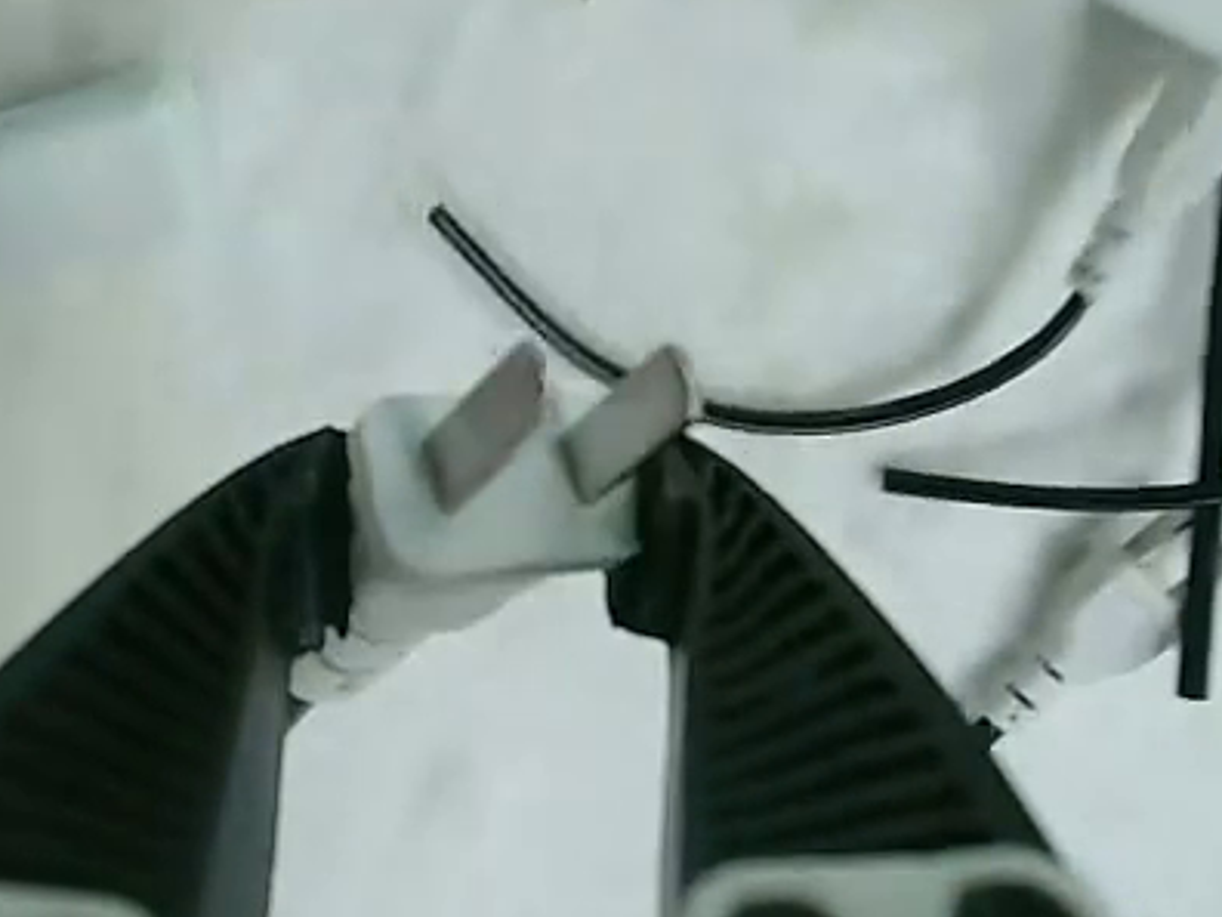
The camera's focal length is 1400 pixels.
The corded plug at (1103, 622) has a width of 0.7 in.
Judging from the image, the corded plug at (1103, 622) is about 1.5 in long.
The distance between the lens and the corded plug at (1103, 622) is 9.6 in.
